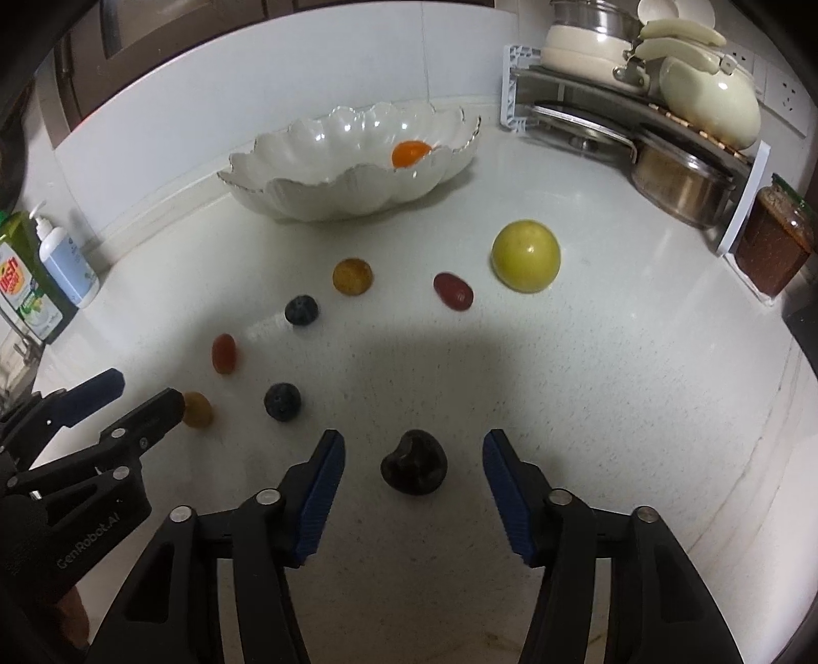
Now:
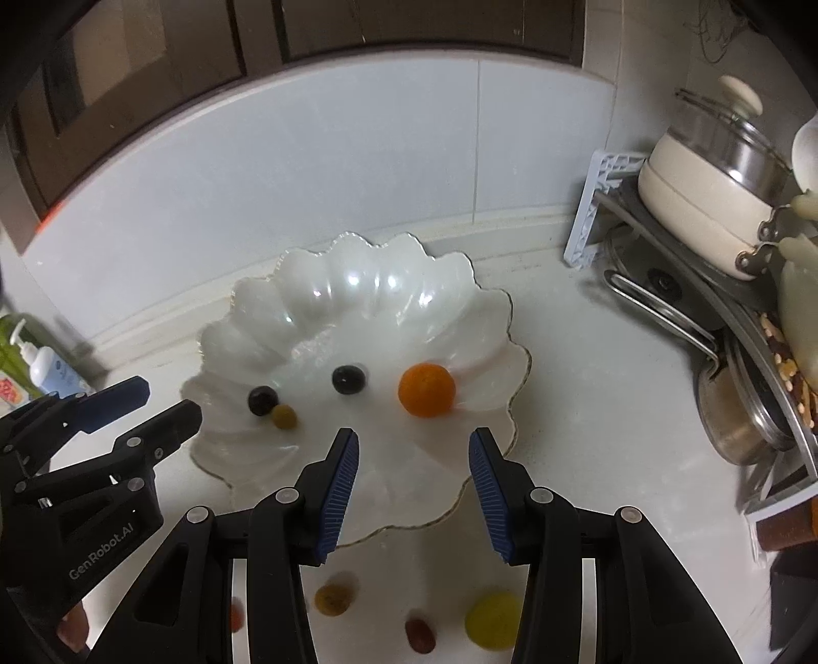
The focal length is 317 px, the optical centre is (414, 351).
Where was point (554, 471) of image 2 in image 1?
[527, 199]
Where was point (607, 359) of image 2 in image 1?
[548, 163]
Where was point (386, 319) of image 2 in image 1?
[374, 150]
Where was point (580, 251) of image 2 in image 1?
[511, 115]
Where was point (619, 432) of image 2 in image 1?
[572, 189]
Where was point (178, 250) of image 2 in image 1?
[207, 124]
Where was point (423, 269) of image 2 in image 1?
[398, 116]
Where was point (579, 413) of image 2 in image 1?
[535, 179]
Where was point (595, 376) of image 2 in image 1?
[542, 168]
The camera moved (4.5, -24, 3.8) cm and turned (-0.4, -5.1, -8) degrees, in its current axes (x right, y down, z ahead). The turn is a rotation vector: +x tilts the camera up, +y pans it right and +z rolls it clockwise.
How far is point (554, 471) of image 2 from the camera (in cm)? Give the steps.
Match in image 1: (527, 199)
Lens distortion: too large to triangulate
Depth ≈ 23.4 cm
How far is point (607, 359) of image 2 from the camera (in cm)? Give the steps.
Match in image 1: (548, 163)
Lens distortion: too large to triangulate
Depth ≈ 29.3 cm
